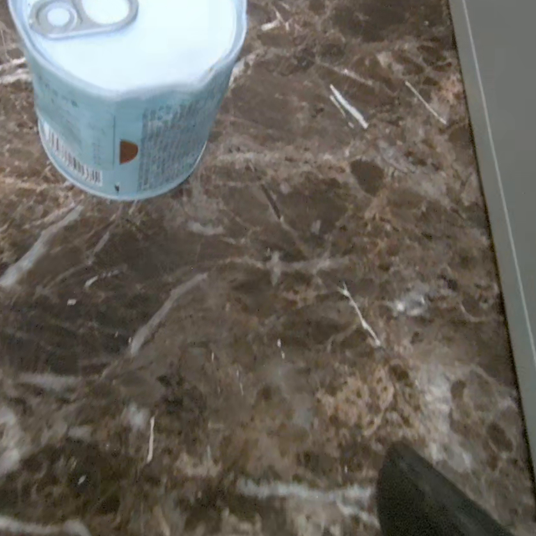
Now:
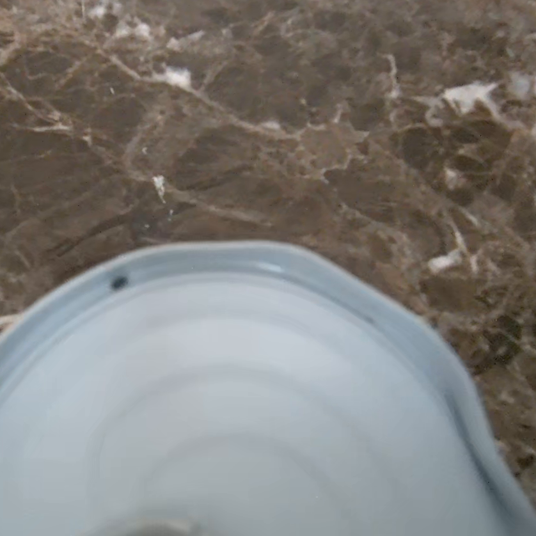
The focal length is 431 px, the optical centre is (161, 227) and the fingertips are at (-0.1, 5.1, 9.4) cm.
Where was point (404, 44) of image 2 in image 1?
out of view
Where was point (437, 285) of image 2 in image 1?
[266, 36]
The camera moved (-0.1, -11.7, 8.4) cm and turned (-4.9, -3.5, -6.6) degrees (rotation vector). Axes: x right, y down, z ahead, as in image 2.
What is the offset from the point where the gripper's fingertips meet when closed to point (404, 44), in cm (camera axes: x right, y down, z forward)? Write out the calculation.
Match in image 1: out of view, so can't triangulate
Estimated depth: about 14.4 cm
Right of the camera: about 8.1 cm
Down from the camera: about -5.7 cm
Offset = (right, down, depth) - fingertips = (8.1, -5.7, 14.4) - (-0.1, 5.1, 9.4) = (8.2, -10.8, 5.0) cm
Between the fingers? no
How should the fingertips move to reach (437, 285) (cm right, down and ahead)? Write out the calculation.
Match in image 1: (266, 36)
Lens distortion: small, but non-square pixels can throw off triangulation
Estimated depth: about 12.2 cm
Right of the camera = (x - centre x) * depth / focal length = (437 - 161) * 12.2 / 431 = 7.8 cm
Down from the camera = (y - centre y) * depth / focal length = (285 - 227) * 12.2 / 431 = 1.6 cm
Offset = (right, down, depth) - fingertips = (7.8, 1.6, 12.2) - (-0.1, 5.1, 9.4) = (7.9, -3.5, 2.8) cm
Between the fingers? no
